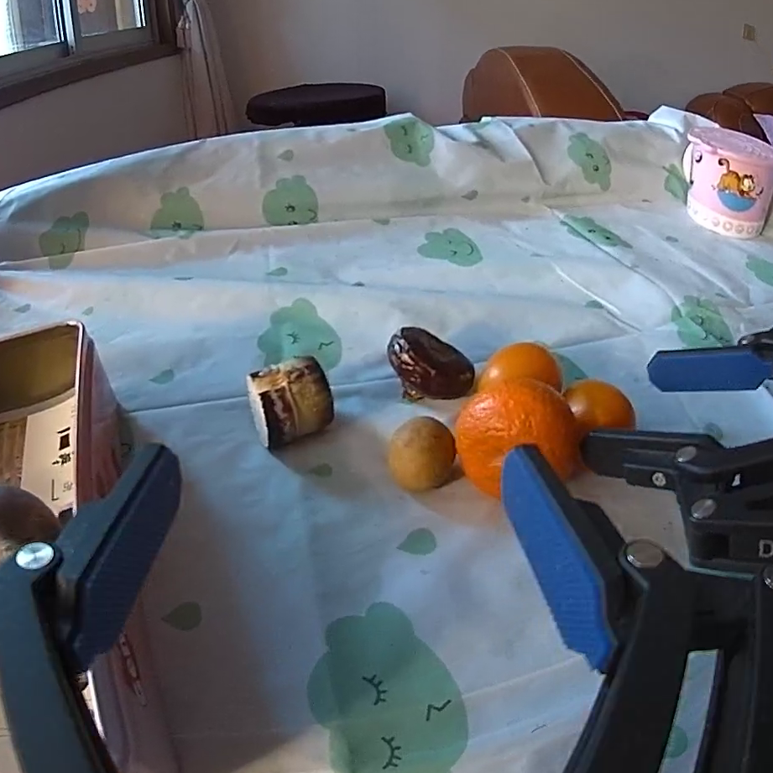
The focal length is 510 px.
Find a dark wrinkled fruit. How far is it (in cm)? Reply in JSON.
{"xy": [430, 369], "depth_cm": 21.5}
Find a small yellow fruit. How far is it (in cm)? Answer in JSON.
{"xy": [420, 456], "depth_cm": 17.9}
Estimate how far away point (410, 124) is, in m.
0.441
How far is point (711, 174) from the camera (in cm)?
36.0
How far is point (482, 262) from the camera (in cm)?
33.6
